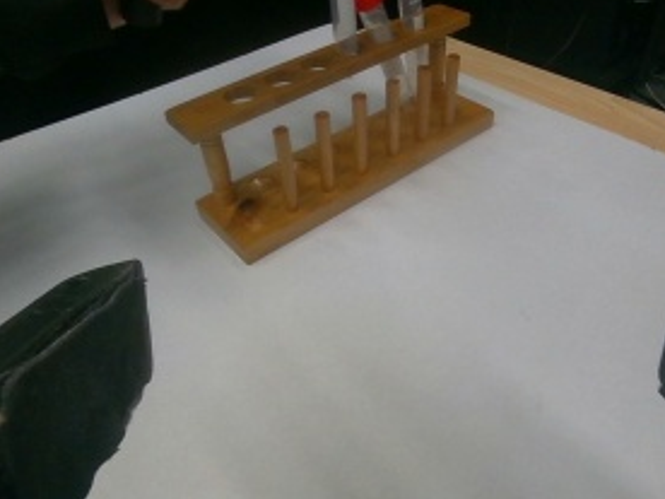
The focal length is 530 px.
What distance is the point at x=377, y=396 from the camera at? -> Roughly 26.0 centimetres from the viewpoint.
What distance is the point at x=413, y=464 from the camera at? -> Roughly 23.3 centimetres from the viewpoint.
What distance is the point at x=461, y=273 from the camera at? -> Roughly 31.6 centimetres from the viewpoint.
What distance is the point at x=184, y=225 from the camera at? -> Roughly 37.3 centimetres from the viewpoint.
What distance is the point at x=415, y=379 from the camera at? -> Roughly 26.5 centimetres from the viewpoint.
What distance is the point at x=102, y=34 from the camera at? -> Roughly 30.9 centimetres from the viewpoint.
